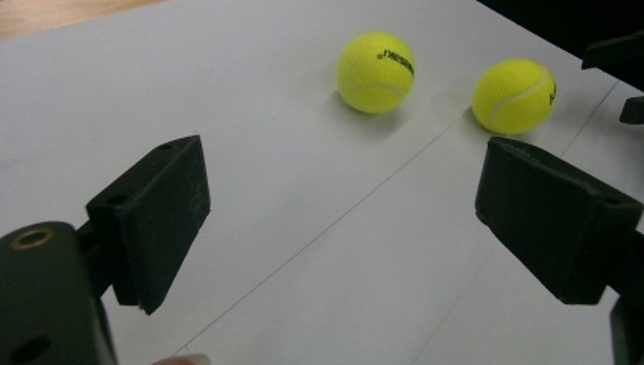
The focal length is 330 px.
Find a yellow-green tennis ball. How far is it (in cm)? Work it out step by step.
Location: (515, 88)
Edge pixels: (514, 60), (514, 133)
Apparent size = 133 - 60 = 73 px
Actual size ≈ 6.2 cm
Depth = focal length · actual size / apparent size = 330 · 6.2 / 73 = 28.0 cm
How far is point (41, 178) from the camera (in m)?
0.208
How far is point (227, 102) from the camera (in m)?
0.276
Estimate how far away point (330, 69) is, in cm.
32.8
